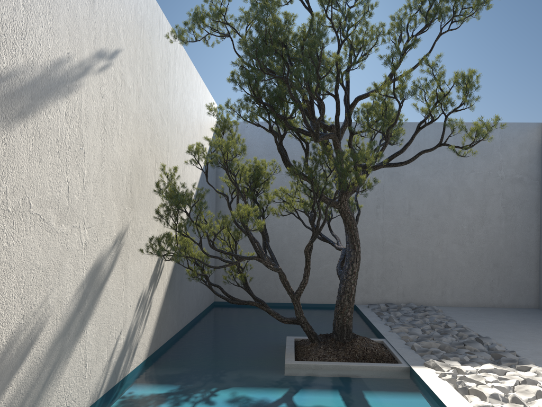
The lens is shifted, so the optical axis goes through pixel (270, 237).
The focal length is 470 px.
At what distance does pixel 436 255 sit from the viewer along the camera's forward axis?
23.0 ft

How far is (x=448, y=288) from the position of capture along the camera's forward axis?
23.0 feet

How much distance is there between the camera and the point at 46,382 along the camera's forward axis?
7.47 feet

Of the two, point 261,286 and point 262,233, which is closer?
point 262,233

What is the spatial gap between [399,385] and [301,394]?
76cm

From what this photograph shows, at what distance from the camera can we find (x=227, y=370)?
12.2ft

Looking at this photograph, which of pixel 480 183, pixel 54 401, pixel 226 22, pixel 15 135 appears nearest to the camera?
pixel 15 135

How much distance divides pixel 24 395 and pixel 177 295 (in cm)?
277

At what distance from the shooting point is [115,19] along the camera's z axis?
3.07 metres

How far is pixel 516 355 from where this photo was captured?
13.7 feet

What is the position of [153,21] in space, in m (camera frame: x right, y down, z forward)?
(-0.98, -1.79, 3.89)

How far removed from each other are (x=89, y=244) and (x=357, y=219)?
2.49m

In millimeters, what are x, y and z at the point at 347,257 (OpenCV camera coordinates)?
(681, 176, 4171)

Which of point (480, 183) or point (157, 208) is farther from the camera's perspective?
point (480, 183)

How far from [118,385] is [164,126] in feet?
7.48

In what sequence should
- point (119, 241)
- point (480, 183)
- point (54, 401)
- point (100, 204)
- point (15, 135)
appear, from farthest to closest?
point (480, 183) → point (119, 241) → point (100, 204) → point (54, 401) → point (15, 135)

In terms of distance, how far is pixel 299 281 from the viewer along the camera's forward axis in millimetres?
7116

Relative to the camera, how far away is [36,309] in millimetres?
2184

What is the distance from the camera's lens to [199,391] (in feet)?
10.5

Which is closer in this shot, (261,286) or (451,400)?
(451,400)

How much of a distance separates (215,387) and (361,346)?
1413 millimetres

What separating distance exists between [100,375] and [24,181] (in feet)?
4.62

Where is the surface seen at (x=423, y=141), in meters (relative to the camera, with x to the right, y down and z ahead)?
(2.28, -1.44, 7.02)
